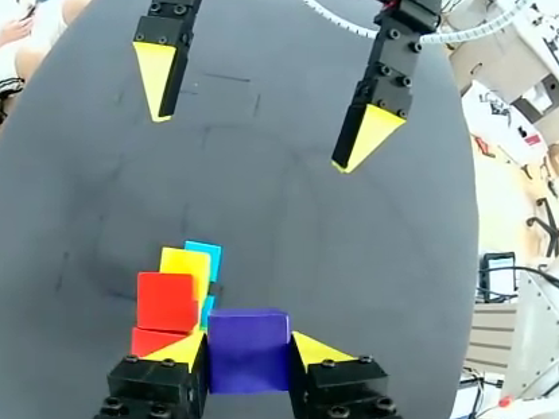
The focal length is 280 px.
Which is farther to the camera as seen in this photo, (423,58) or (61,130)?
(423,58)

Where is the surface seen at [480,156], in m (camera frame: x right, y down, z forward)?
(1.323, -0.362, 1.498)

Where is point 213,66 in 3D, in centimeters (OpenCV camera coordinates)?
(-7.8, -18.1, 31.9)

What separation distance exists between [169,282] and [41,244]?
0.21 metres

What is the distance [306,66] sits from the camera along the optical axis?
0.35 meters

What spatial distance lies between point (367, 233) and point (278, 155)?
0.417 ft

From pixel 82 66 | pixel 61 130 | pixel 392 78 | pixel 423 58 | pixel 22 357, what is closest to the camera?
pixel 392 78

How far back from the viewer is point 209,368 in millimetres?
91

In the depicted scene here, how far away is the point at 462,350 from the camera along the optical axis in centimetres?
28.7

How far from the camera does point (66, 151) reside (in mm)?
252

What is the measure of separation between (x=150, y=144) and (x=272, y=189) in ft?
0.46

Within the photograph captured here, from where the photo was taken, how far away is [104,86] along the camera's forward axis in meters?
0.28

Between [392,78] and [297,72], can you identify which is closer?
[392,78]

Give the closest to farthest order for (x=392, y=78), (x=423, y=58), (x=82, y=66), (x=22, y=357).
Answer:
(x=392, y=78), (x=22, y=357), (x=82, y=66), (x=423, y=58)

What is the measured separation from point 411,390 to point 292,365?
275mm

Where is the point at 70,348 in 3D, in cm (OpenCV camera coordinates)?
(-20.5, 13.7, 20.0)

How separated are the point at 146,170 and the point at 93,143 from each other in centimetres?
7.8

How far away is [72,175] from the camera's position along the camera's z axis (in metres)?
0.25

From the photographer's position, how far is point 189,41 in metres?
0.12

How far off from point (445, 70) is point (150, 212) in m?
0.55

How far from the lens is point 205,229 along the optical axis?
0.864 ft

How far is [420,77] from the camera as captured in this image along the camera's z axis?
40.0cm

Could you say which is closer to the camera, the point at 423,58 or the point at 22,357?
the point at 22,357
